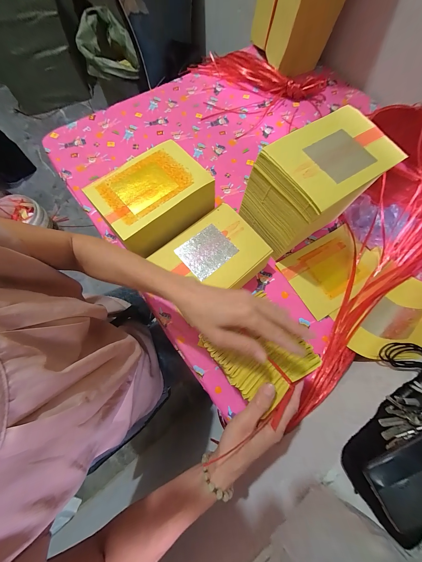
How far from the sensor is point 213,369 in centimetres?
42.3

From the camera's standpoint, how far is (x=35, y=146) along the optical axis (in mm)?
1512

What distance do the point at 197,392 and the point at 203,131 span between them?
4.052ft

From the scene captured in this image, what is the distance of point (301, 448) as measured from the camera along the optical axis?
13.26 inches

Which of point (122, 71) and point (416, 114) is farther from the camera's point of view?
point (122, 71)

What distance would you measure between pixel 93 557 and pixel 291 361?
340 millimetres

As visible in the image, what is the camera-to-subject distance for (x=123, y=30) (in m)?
1.145

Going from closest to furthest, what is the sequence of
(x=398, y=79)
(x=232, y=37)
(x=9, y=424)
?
(x=9, y=424), (x=398, y=79), (x=232, y=37)

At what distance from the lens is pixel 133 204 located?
1.301 feet

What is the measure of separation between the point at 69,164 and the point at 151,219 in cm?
40.0

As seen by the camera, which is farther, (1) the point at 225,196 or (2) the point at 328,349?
(1) the point at 225,196

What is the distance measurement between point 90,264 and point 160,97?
671 mm

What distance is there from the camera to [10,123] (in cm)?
151.3

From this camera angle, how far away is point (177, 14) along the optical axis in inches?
35.23

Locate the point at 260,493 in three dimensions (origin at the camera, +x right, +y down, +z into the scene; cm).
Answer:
(7.7, 33.3, 31.7)

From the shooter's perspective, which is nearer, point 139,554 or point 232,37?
point 139,554

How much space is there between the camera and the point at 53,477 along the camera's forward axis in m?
0.184

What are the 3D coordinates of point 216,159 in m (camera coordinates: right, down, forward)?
(0.017, -0.361, 0.602)

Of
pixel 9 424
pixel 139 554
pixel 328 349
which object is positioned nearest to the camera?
pixel 9 424

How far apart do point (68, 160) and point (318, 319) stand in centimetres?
78.7

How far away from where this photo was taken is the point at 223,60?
70.5cm

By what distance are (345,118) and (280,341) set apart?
443 millimetres

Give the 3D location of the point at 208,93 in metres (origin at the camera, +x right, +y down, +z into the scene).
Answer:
(-0.008, -0.629, 0.677)
